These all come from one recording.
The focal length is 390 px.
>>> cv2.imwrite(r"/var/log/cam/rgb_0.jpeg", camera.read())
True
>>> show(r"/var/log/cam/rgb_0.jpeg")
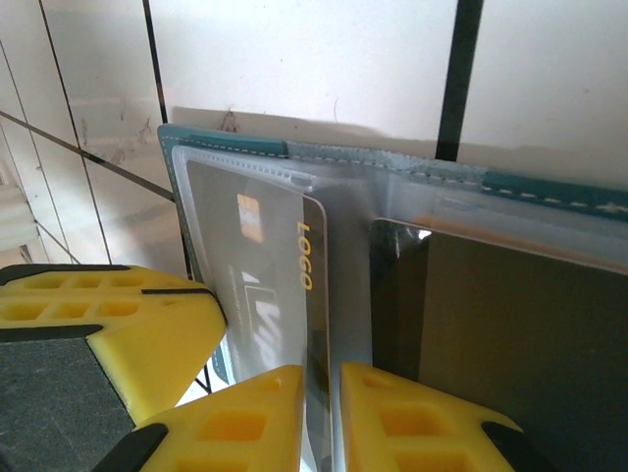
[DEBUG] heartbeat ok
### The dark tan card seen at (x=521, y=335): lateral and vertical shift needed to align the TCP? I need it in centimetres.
right by 3 cm, up by 3 cm

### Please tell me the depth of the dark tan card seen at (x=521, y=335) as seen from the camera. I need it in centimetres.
6 cm

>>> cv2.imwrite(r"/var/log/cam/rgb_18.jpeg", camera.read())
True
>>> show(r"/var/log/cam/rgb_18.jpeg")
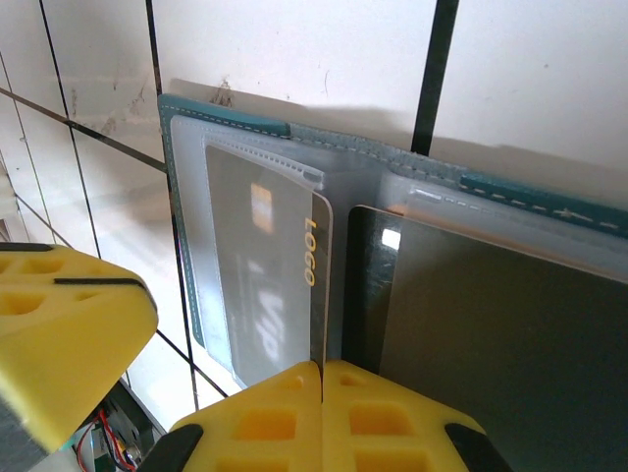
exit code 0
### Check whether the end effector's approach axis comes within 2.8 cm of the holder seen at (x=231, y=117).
no

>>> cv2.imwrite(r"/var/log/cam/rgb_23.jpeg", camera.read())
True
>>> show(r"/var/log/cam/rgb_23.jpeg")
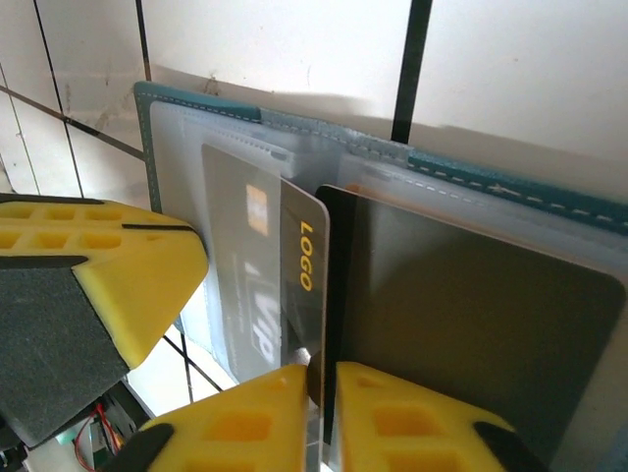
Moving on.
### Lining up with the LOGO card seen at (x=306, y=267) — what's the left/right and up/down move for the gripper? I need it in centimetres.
left by 0 cm, up by 3 cm

